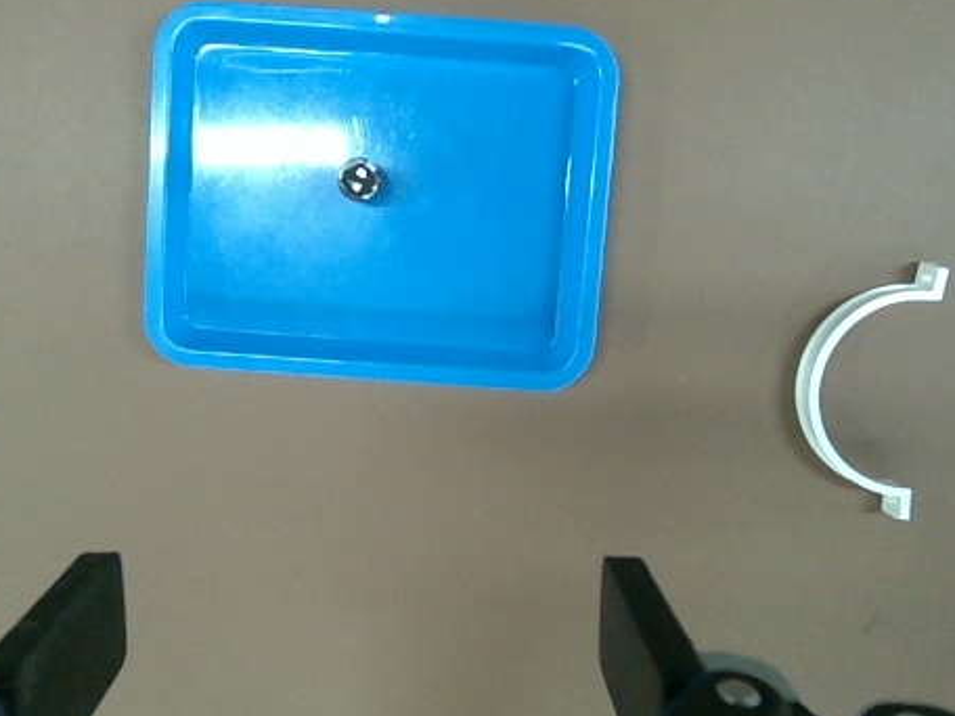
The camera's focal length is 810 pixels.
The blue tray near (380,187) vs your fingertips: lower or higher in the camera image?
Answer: higher
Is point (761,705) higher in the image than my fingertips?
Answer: no
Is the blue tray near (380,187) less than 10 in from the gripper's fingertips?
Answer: no
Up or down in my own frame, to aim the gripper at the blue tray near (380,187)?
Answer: up
